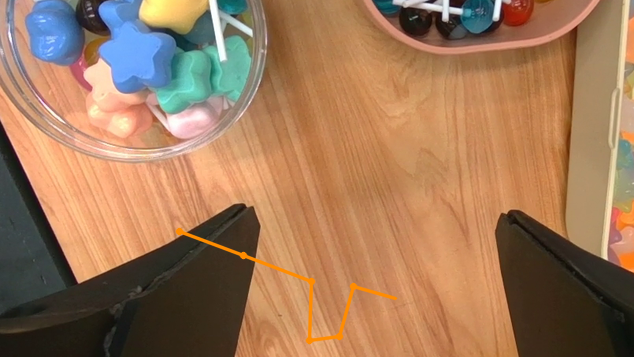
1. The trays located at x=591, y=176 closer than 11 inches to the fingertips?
yes
